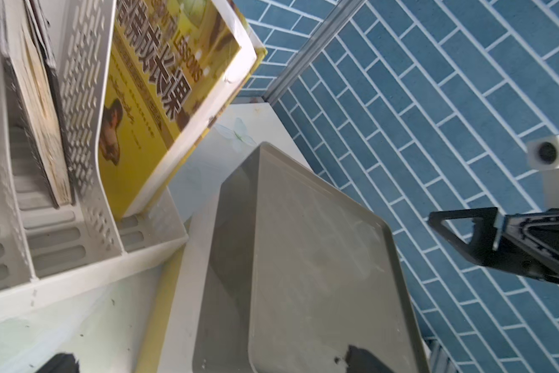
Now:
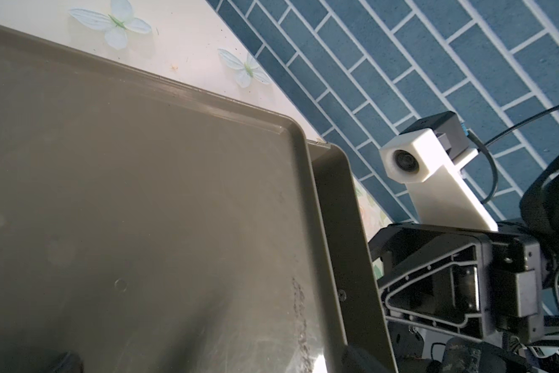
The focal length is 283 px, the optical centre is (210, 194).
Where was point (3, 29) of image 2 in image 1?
[283, 153]
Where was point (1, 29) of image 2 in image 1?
[282, 153]
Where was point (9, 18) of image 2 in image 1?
hidden
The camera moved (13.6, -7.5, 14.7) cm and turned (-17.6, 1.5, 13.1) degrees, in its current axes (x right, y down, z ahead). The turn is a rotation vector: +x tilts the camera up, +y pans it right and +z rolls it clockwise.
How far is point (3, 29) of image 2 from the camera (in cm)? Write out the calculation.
Same point in image 1: (283, 153)
Lens distortion: small, but non-square pixels can throw off triangulation
Depth ≈ 12.0 cm
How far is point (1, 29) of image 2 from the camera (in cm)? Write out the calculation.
Same point in image 1: (282, 153)
Lens distortion: small, but non-square pixels can throw off triangulation
Depth ≈ 12.0 cm
